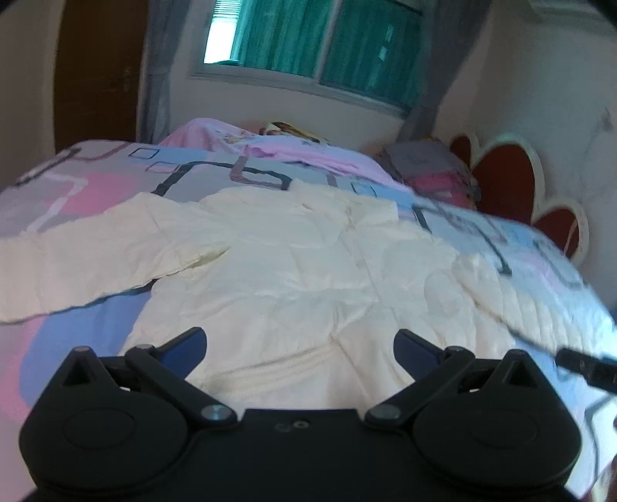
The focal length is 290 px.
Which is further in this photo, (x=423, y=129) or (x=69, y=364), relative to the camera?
(x=423, y=129)

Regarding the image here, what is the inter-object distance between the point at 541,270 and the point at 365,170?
0.639 metres

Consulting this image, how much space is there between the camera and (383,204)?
0.543 m

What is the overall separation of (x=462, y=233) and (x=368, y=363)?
21.91 inches

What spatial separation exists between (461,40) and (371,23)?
657 millimetres

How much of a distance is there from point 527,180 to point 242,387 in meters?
1.695

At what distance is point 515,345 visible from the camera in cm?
33.8

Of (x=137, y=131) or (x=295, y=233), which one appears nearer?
(x=295, y=233)

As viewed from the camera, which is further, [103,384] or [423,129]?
[423,129]

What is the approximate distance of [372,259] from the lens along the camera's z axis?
433 millimetres

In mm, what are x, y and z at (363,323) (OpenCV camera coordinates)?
(61, 60, 293)

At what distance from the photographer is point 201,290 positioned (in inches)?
11.52

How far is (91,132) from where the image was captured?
1.429 m

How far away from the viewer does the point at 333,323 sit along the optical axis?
0.300 m

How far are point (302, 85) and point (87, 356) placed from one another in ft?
6.461

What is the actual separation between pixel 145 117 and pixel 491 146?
2186 mm

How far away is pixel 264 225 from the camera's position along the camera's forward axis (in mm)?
425

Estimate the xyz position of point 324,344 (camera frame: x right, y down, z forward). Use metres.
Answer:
(0.019, 0.078, 0.279)

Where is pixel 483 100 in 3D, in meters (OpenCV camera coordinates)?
(1.296, -1.200, 1.548)

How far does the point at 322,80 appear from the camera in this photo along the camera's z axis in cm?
164.1

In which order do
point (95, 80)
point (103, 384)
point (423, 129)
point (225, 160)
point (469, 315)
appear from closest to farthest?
point (103, 384), point (469, 315), point (225, 160), point (95, 80), point (423, 129)

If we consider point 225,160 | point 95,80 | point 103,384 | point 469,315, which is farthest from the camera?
point 95,80

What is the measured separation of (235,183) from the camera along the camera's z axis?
545mm
